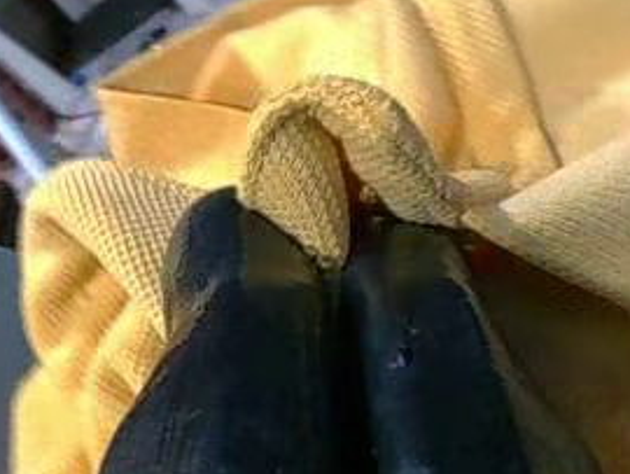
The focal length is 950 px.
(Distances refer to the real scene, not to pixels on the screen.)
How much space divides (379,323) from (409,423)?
0.034 ft

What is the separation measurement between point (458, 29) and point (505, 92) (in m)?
0.01

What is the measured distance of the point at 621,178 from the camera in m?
0.09

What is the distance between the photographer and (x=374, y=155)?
8.3cm

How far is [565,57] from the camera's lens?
119 mm

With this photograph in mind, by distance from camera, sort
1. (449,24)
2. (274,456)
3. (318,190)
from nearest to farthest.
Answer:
(274,456)
(318,190)
(449,24)

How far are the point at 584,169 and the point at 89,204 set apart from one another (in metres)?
0.05

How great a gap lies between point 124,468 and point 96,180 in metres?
0.05

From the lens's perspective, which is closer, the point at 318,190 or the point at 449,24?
the point at 318,190

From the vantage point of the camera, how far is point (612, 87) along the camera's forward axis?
11.8cm

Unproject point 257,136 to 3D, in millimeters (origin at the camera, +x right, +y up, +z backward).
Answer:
(-5, 9, -83)

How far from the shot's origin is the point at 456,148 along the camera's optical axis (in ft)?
0.38

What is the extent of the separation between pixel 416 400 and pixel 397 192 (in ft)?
0.08

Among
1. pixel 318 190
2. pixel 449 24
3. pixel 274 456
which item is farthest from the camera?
pixel 449 24

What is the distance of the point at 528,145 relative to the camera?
113 mm

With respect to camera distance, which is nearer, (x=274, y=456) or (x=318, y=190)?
(x=274, y=456)

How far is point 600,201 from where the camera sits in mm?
86

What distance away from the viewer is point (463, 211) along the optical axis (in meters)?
0.09

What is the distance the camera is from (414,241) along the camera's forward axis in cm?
8.2

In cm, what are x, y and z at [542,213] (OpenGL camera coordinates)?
(2.0, 0.2, -8.5)

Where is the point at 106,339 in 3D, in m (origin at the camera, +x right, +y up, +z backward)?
(-0.026, -0.013, -0.117)
